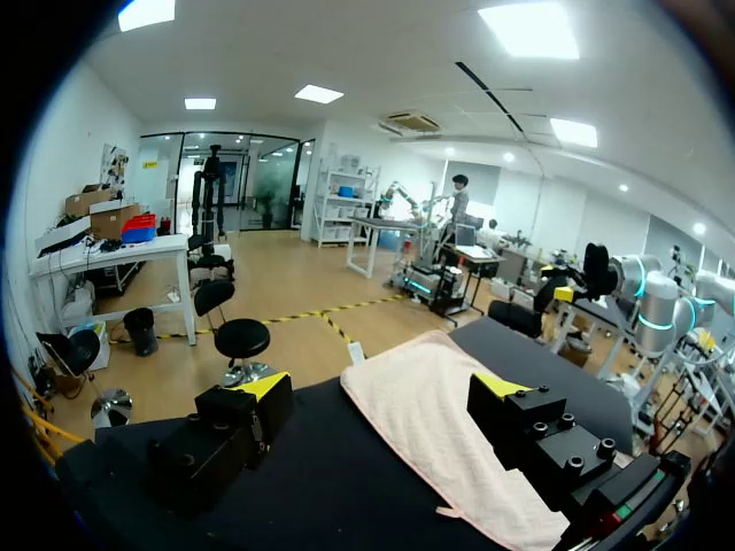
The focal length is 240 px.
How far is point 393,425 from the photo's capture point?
1.159ft

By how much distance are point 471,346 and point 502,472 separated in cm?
39.1

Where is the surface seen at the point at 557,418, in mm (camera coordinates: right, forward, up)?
(62, 57, -46)

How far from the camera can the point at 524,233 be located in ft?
11.35

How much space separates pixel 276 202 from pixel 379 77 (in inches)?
120.45

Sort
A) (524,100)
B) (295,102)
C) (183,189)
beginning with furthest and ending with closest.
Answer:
(183,189), (295,102), (524,100)

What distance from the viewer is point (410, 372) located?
0.49m

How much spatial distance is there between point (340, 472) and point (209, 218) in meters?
2.50

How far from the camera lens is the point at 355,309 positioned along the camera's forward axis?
2200 millimetres

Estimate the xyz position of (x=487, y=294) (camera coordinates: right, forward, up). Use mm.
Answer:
(1558, 3182, -148)

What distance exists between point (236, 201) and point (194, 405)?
12.784ft

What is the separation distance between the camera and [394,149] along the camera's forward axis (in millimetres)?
3889

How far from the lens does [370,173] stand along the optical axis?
12.491ft

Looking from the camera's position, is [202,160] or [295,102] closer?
[295,102]

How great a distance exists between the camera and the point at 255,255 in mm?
3005

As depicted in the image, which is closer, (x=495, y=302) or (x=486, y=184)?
(x=495, y=302)

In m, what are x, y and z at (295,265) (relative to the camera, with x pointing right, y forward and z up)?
(-1.009, 2.916, 0.227)

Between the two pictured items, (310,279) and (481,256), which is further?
(310,279)

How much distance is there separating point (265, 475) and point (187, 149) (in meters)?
4.67

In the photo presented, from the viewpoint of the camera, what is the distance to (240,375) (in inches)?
44.39

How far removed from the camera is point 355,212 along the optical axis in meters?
3.98

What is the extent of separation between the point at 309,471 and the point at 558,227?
418.6 cm

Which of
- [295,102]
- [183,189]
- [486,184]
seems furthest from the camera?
[486,184]
